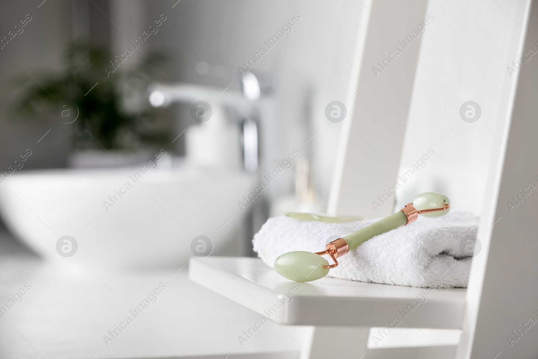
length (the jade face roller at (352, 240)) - 14.0 cm
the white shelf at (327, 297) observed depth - 48.9 cm
